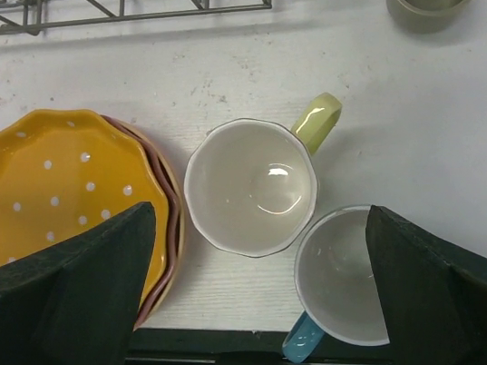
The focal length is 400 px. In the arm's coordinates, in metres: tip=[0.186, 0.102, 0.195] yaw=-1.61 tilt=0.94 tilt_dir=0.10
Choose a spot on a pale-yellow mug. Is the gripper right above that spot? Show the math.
Pale-yellow mug: pixel (251, 184)
Where the gripper would land: (304, 195)
Offset right in the image: about -0.027 m
Offset up in the image: about 0.009 m
Image right, in the arm's axes = (cos(yaw), sin(yaw)) = (cos(-1.61), sin(-1.61)) = (-0.039, -0.999)
Image up, in the arm's axes = (-sin(yaw), cos(yaw)) = (0.999, -0.039)
Move = offset right * image right + offset up * image up = -0.027 * (-0.039, -0.999) + 0.009 * (0.999, -0.039) = (0.010, 0.027) m
Target = tip + move = (0.186, 0.102) + (0.010, 0.027) = (0.196, 0.129) m
Length of the move = sqrt(0.010^2 + 0.027^2) = 0.029 m
Lined up (within 0.02 m)? 0.029 >= 0.02, so no
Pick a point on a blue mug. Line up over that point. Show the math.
Blue mug: pixel (340, 276)
Where the gripper would land: (304, 195)
Offset right in the image: about 0.030 m
Offset up in the image: about -0.049 m
Image right, in the arm's axes = (cos(yaw), sin(yaw)) = (cos(-1.61), sin(-1.61)) = (-0.039, -0.999)
Image up, in the arm's axes = (-sin(yaw), cos(yaw)) = (0.999, -0.039)
Move = offset right * image right + offset up * image up = 0.030 * (-0.039, -0.999) + (-0.049) * (0.999, -0.039) = (-0.050, -0.028) m
Target = tip + move = (0.186, 0.102) + (-0.050, -0.028) = (0.136, 0.074) m
Length of the move = sqrt((-0.050)^2 + (-0.028)^2) = 0.057 m
Lined up before moving (within 0.02 m)? 0.057 >= 0.02, so no
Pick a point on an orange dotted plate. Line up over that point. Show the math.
Orange dotted plate: pixel (50, 191)
Where the gripper would land: (304, 195)
Offset right in the image: about -0.212 m
Offset up in the image: about 0.002 m
Image right, in the arm's axes = (cos(yaw), sin(yaw)) = (cos(-1.61), sin(-1.61)) = (-0.039, -0.999)
Image up, in the arm's axes = (-sin(yaw), cos(yaw)) = (0.999, -0.039)
Move = offset right * image right + offset up * image up = -0.212 * (-0.039, -0.999) + 0.002 * (0.999, -0.039) = (0.010, 0.212) m
Target = tip + move = (0.186, 0.102) + (0.010, 0.212) = (0.196, 0.314) m
Length of the move = sqrt(0.010^2 + 0.212^2) = 0.212 m
Lined up before moving (within 0.02 m)? 0.212 >= 0.02, so no
